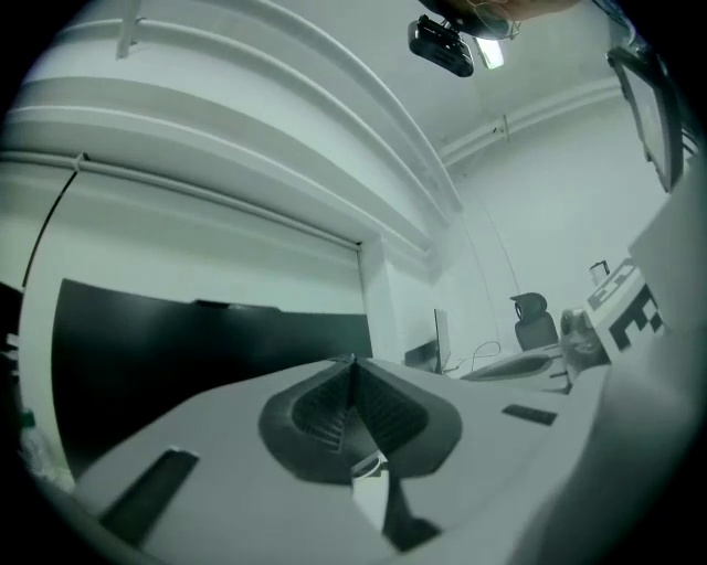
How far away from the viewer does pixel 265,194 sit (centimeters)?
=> Pixel 265,194 has a depth from the camera of 68.3 centimeters.
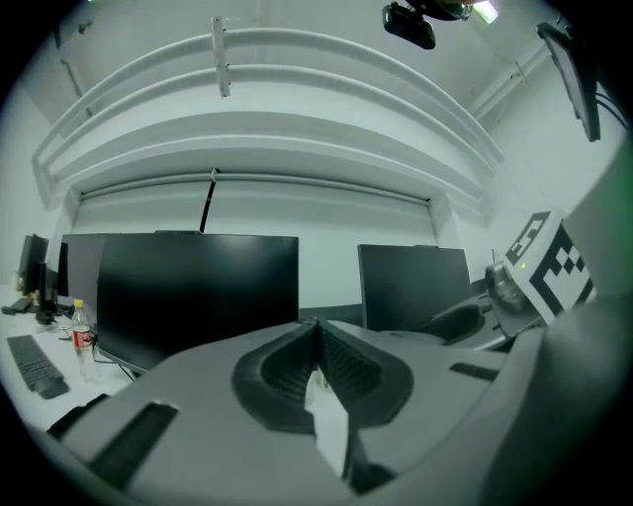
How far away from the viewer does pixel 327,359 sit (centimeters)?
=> Pixel 327,359 has a depth from the camera of 9.1 centimeters.
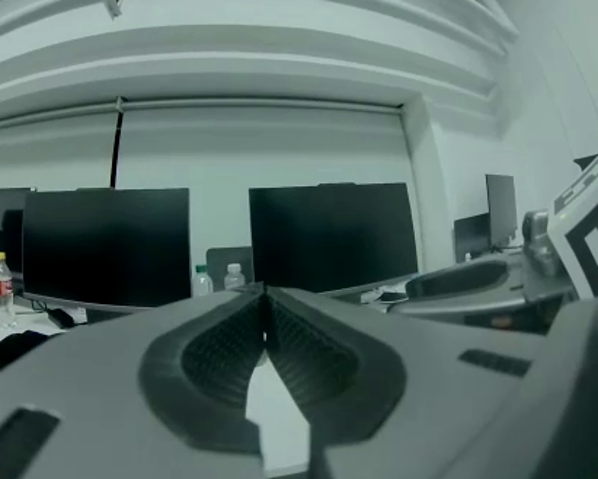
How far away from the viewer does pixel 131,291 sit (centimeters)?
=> Pixel 131,291 has a depth from the camera of 45.7 centimeters.
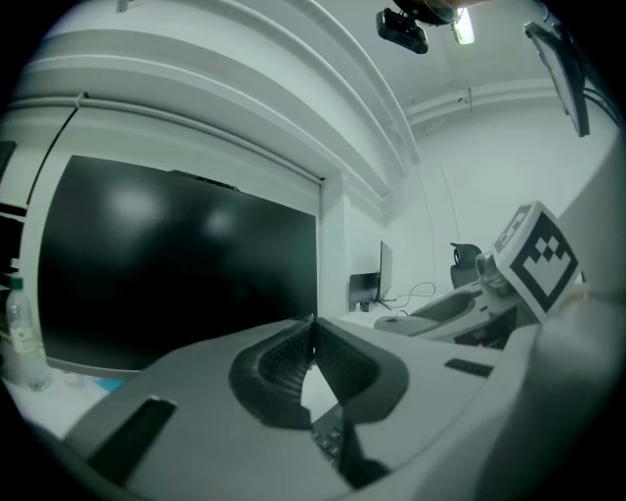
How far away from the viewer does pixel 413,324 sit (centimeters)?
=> Pixel 413,324 has a depth from the camera of 13.8 centimeters.
